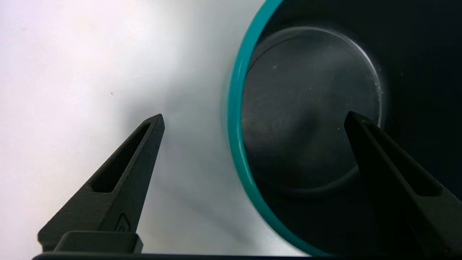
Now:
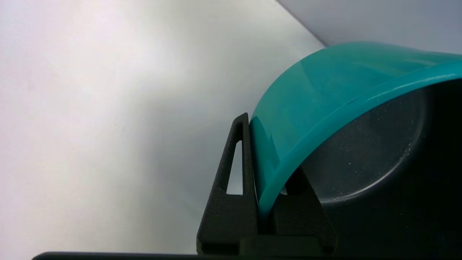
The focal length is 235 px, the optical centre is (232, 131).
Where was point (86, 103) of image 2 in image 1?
[62, 60]
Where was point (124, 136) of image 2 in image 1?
[109, 98]
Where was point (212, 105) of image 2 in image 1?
[211, 59]
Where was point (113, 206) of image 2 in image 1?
hidden
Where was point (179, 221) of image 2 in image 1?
[179, 194]
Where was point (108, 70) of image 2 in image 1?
[84, 20]
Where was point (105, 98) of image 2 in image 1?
[83, 53]
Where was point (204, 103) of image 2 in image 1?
[201, 56]
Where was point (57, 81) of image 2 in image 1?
[23, 34]
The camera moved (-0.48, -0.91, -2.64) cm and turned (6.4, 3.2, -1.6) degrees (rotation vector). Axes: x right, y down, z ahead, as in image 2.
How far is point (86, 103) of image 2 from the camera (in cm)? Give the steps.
Same point in image 1: (62, 60)
Lens distortion: small
Corrected for the turn = (62, 60) rotated by (-6.4, -3.2, 1.6) degrees = (48, 81)
Shift in x = 48 - 86 = -38 px
Pixels from centre = 48 - 232 = -184 px
Depth = (focal length * move right - pixels from centre * move ahead) / shift = (235 * (-0.48) - (-184) * (-2.64)) / (-38) = (-112.8 - 485.76) / (-38) = -598.56 / (-38) = 15.8 cm
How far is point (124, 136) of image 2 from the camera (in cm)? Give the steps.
Same point in image 1: (109, 98)
Lens distortion: small
Corrected for the turn = (109, 98) rotated by (-6.4, -3.2, 1.6) degrees = (94, 120)
Shift in x = 94 - 124 = -30 px
Pixels from centre = 94 - 232 = -138 px
Depth = (focal length * move right - pixels from centre * move ahead) / shift = (235 * (-0.48) - (-138) * (-2.64)) / (-30) = (-112.8 - 364.32) / (-30) = -477.12 / (-30) = 15.9 cm
